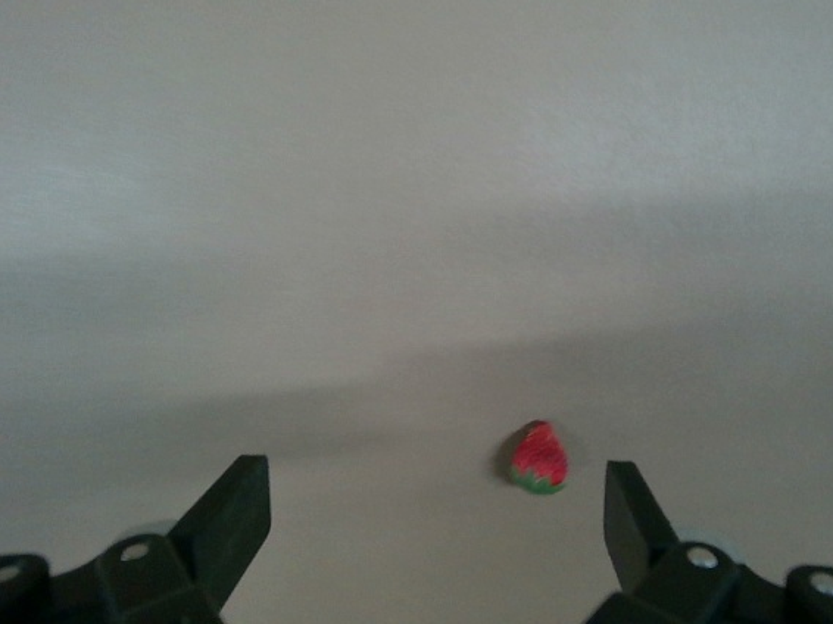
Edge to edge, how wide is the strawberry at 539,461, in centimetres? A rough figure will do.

3 centimetres

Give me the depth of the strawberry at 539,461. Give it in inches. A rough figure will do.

12 inches

